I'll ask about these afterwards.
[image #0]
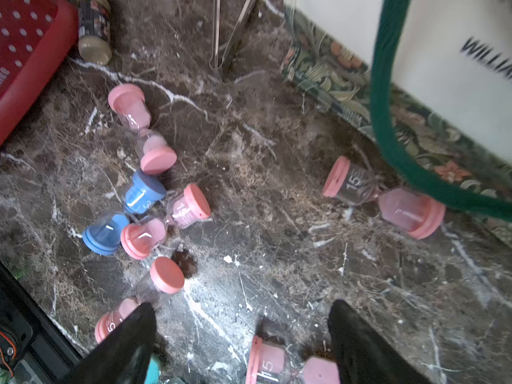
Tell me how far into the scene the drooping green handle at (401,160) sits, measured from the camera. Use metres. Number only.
0.168
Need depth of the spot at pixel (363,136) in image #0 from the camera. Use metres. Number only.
0.258
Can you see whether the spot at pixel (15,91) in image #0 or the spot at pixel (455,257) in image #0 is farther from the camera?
spot at pixel (15,91) in image #0
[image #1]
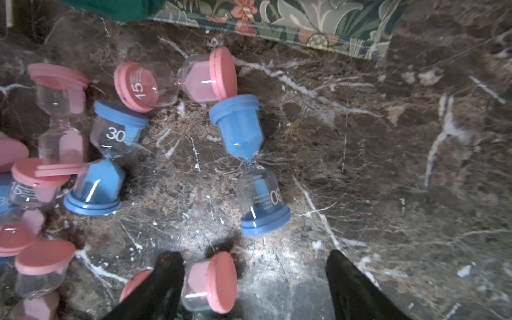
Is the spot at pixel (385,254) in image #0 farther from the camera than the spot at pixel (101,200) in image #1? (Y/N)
Y
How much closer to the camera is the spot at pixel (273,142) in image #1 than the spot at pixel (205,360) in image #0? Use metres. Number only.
0.084
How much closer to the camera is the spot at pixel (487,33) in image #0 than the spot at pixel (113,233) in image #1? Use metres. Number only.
0.082
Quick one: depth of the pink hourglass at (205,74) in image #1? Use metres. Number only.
0.143
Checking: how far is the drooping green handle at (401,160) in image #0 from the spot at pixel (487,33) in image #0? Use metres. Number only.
0.075
